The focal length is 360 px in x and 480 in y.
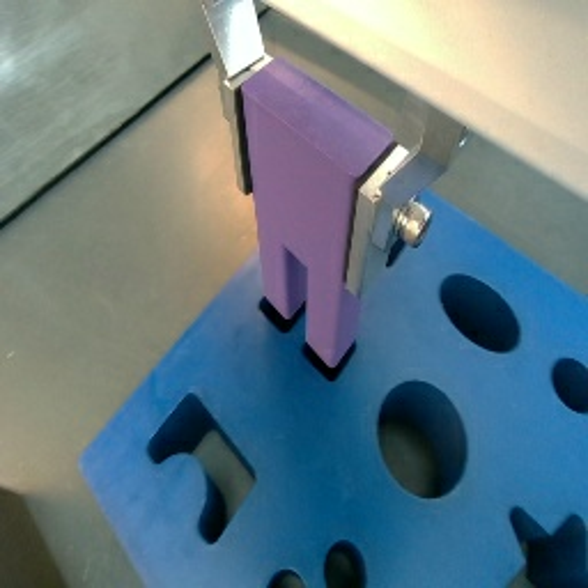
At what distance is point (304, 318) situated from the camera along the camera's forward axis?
201 millimetres

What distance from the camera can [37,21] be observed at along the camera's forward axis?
0.32m

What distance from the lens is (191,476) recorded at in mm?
168

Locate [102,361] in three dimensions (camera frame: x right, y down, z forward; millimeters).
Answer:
(-130, 36, 250)

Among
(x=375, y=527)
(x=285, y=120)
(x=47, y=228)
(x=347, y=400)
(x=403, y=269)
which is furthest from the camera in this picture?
(x=47, y=228)

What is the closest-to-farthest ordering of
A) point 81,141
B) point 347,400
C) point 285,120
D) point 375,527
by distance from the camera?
point 285,120, point 375,527, point 347,400, point 81,141

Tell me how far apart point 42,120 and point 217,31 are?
0.29 metres

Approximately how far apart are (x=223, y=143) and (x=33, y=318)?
0.633ft

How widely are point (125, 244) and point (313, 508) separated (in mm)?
223

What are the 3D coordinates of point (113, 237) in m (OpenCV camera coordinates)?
(-0.145, -0.035, 0.298)

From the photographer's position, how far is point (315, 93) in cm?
12.1

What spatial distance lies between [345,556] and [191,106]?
331 mm

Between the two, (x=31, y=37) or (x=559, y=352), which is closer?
(x=559, y=352)

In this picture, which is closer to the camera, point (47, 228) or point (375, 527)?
point (375, 527)

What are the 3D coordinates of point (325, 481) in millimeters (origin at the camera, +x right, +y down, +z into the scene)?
(17, 65, 165)

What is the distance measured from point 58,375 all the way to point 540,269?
314mm

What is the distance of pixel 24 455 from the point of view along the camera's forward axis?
0.742ft

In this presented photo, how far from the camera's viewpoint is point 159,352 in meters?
0.25

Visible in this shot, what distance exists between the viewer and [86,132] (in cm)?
33.7

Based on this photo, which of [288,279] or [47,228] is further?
[47,228]

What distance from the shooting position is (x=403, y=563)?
150mm

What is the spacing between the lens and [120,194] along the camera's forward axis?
0.32 metres

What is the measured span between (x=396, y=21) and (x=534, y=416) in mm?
164
